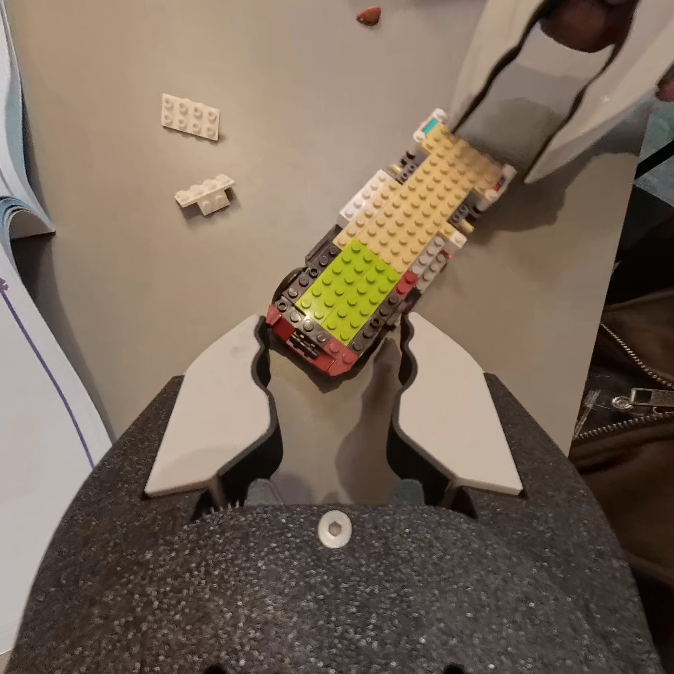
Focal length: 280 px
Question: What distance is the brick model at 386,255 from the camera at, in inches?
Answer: The brick model at 386,255 appears at a camera distance of 5.8 inches.

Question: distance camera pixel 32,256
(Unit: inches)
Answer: In camera coordinates, pixel 32,256 has a depth of 5.5 inches.

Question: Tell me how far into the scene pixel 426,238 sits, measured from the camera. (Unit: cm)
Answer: Pixel 426,238 sits 15.3 centimeters from the camera.

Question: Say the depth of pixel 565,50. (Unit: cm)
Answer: Relative to the camera, pixel 565,50 sits at a depth of 25.6 centimeters.

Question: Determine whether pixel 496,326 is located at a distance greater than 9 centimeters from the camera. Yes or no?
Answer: Yes

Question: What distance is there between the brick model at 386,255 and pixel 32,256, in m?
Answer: The direct distance between the brick model at 386,255 and pixel 32,256 works out to 0.177 meters.

